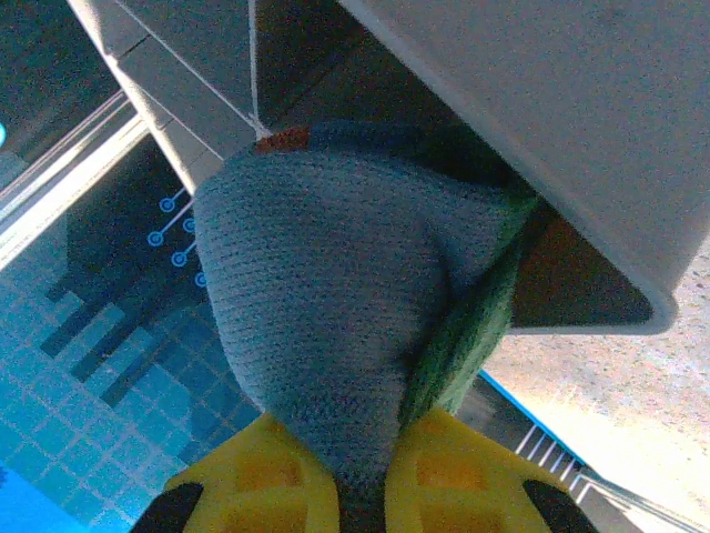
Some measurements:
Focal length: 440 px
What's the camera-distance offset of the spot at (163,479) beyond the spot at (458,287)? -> 41 cm
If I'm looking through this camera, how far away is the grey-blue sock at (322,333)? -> 7 cm
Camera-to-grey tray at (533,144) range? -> 6 cm
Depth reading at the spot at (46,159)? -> 47 cm
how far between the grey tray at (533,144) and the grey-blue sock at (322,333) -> 4 cm
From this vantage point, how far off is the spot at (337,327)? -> 7 cm
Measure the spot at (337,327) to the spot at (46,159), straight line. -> 54 cm
